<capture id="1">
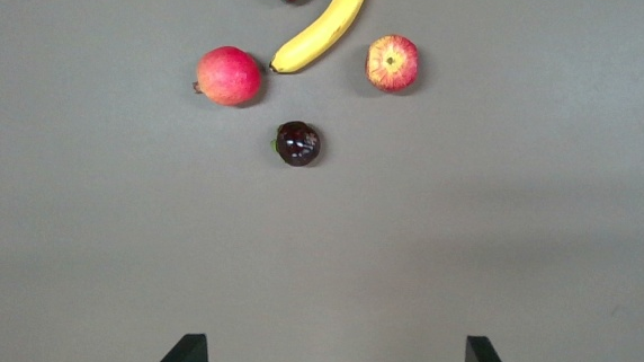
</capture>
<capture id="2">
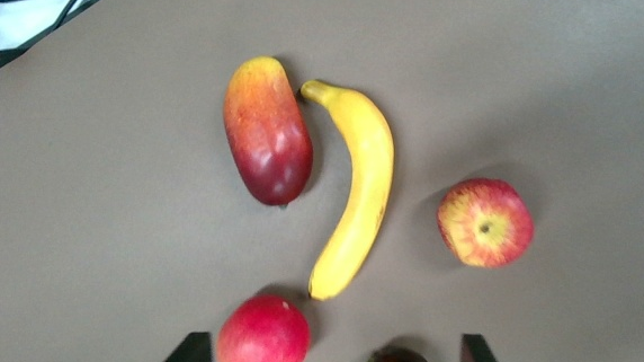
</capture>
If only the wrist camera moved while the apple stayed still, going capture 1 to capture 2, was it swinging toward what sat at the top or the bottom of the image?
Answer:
the top
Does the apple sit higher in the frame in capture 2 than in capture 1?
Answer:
no
